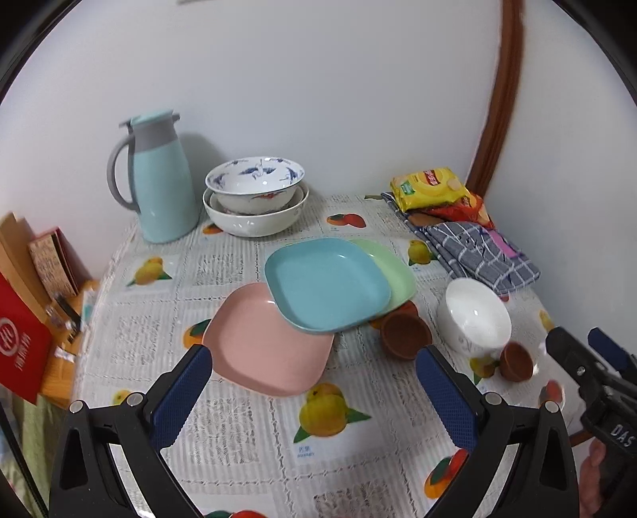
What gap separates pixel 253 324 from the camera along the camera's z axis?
0.986 ft

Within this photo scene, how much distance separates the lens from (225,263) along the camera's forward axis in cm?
37.6

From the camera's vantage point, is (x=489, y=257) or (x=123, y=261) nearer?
(x=123, y=261)

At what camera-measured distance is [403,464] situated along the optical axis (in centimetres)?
19.5

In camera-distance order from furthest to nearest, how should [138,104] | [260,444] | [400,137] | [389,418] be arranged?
[400,137]
[138,104]
[389,418]
[260,444]

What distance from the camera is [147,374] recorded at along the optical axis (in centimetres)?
23.4

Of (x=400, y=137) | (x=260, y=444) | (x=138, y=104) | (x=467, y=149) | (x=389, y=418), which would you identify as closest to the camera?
(x=260, y=444)

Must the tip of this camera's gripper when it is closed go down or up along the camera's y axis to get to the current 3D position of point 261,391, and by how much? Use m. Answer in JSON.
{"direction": "down", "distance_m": 0.088}

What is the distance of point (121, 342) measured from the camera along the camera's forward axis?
0.253 m

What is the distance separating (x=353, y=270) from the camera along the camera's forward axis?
1.079 ft

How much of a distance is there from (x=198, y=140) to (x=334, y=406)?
20.92 inches

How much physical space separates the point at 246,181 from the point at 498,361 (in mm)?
576

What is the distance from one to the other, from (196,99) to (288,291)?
42.6cm

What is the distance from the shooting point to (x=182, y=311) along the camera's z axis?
0.305 m

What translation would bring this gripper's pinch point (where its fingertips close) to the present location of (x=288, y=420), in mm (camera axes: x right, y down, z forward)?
(-28, 116, 97)

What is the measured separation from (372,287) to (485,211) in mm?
449

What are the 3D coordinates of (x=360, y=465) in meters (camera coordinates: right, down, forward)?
(0.047, 0.194, 0.196)

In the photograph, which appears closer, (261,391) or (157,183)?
(261,391)

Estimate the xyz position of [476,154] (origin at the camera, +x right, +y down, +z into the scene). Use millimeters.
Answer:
(518, -394, 585)

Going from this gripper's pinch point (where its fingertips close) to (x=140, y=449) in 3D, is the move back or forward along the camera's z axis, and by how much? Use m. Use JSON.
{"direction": "back", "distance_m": 0.089}

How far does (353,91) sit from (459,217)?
1.270 feet

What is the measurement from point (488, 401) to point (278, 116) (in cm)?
54.4

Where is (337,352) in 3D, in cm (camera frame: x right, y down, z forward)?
(2.9, 9.3, 29.3)

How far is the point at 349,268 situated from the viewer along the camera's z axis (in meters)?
0.332

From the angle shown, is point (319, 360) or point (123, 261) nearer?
point (319, 360)

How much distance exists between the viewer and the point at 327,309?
0.953 ft

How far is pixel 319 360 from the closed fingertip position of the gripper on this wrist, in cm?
14.8
